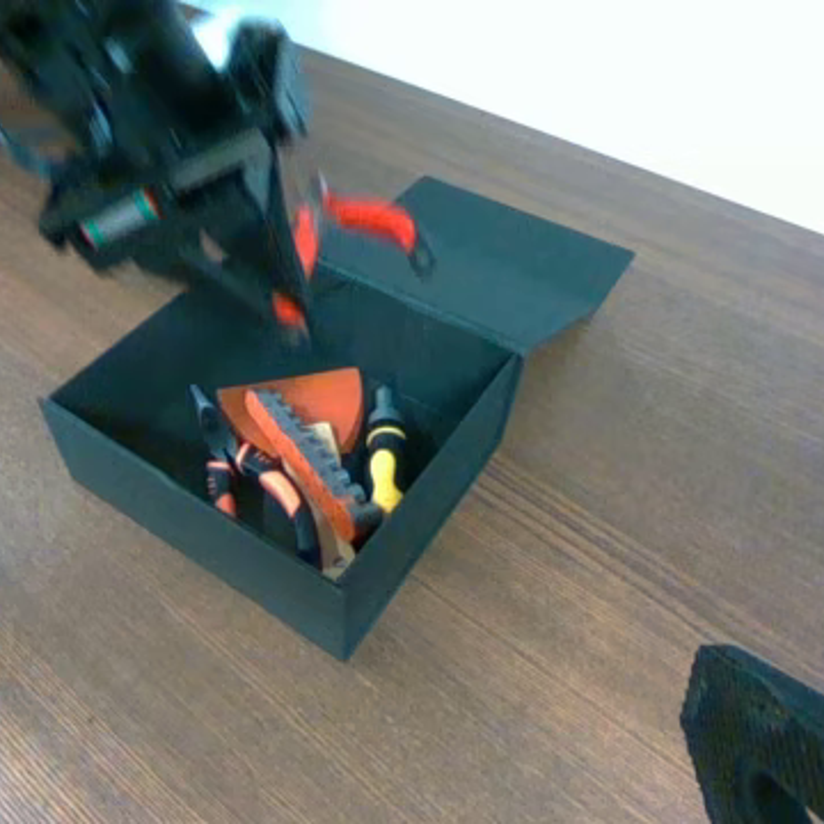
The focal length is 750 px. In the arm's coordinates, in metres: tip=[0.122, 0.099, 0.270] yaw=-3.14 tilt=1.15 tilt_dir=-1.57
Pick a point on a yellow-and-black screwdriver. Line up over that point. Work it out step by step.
Yellow-and-black screwdriver: at (385, 422)
Spot straight below the gripper: below the picture
Offset right in the picture: about 0.034 m
Offset up in the picture: about 0.266 m
Picture right, in the arm's axes = (cos(yaw), sin(yaw)) = (cos(-3.14), sin(-3.14)) = (-1.000, -0.002)
Picture up, in the arm's axes = (-sin(yaw), cos(yaw)) = (0.002, -1.000)
Move = offset right * picture right + offset up * picture up = 0.034 * (-1.000, -0.002) + 0.266 * (0.002, -1.000) = (-0.033, -0.266) m
Goal = tip + move = (0.122, 0.099) + (-0.033, -0.266) = (0.089, -0.167) m
Length of the move = sqrt((-0.033)^2 + (-0.266)^2) = 0.268 m
Already lined up (within 0.02 m)? 0.268 >= 0.02, so no
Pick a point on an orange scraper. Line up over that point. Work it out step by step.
Orange scraper: at (323, 397)
Spot straight below the gripper: below the picture
Offset right in the picture: about -0.005 m
Offset up in the picture: about 0.297 m
Picture right, in the arm's axes = (cos(yaw), sin(yaw)) = (cos(-3.14), sin(-3.14)) = (-1.000, -0.002)
Picture up, in the arm's axes = (-sin(yaw), cos(yaw)) = (0.002, -1.000)
Move = offset right * picture right + offset up * picture up = -0.005 * (-1.000, -0.002) + 0.297 * (0.002, -1.000) = (0.006, -0.297) m
Goal = tip + move = (0.122, 0.099) + (0.006, -0.297) = (0.128, -0.198) m
Length of the move = sqrt(0.006^2 + (-0.297)^2) = 0.297 m
Already lined up (within 0.02 m)? 0.297 >= 0.02, so no
